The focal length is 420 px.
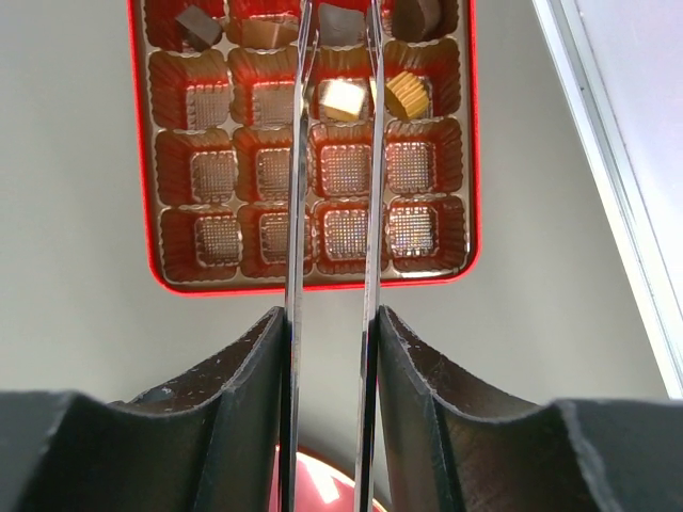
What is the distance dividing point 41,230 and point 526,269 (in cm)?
33.6

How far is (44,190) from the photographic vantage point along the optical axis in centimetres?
28.1

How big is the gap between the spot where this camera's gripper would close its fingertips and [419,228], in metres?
0.147

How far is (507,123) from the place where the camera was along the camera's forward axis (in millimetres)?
283

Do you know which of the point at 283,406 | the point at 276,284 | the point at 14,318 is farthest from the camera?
the point at 14,318

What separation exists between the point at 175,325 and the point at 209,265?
5.1 cm

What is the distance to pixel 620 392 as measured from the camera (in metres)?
0.297

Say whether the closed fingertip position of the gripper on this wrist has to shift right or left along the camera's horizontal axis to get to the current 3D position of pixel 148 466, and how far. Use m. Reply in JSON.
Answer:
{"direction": "left", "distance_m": 0.018}

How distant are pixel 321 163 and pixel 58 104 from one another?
7.18 inches

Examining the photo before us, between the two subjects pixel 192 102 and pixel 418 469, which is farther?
pixel 192 102

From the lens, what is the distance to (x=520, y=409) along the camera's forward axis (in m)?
0.064

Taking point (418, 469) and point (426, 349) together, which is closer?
point (418, 469)

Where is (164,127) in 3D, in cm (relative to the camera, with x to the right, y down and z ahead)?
(-9.8, -7.3, 23.1)

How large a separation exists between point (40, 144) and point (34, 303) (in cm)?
10.9

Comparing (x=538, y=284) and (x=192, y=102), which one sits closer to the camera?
(x=192, y=102)

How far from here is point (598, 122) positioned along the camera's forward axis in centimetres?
29.4

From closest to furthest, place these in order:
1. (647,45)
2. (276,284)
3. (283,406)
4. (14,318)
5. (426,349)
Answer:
1. (426,349)
2. (283,406)
3. (276,284)
4. (647,45)
5. (14,318)

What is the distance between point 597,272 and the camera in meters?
0.290

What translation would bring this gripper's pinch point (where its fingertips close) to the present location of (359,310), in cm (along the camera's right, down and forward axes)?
(1.6, 1.5, 14.0)

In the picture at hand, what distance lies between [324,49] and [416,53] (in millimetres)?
53

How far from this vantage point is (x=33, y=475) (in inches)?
1.18

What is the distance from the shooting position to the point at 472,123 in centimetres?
22.3

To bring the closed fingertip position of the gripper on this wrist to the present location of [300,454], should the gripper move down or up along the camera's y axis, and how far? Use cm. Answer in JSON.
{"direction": "down", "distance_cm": 11.0}

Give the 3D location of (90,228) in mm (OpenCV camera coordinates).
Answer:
(-172, -21, 284)

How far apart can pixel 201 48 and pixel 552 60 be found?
230 mm

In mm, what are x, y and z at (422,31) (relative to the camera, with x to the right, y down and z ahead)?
(47, -132, 240)

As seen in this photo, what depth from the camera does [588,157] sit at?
0.940 ft
